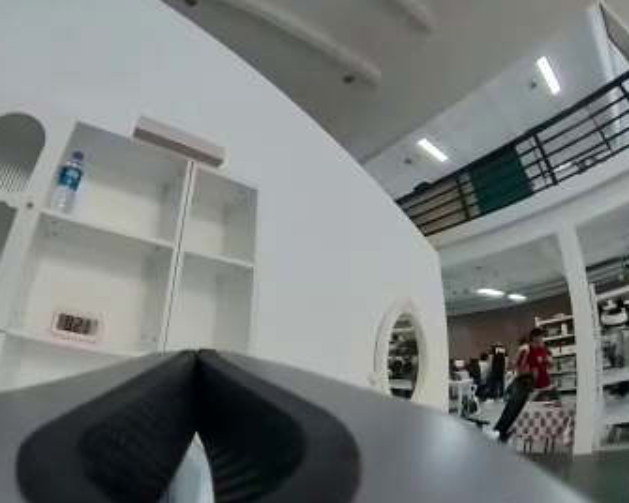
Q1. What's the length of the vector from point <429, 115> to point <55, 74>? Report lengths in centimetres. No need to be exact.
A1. roughly 539 cm

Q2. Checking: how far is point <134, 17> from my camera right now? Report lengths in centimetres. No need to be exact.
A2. roughly 105 cm

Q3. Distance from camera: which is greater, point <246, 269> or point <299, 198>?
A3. point <299, 198>

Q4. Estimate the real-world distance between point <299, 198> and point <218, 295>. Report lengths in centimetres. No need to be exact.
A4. roughly 70 cm

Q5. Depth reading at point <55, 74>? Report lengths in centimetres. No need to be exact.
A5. roughly 69 cm

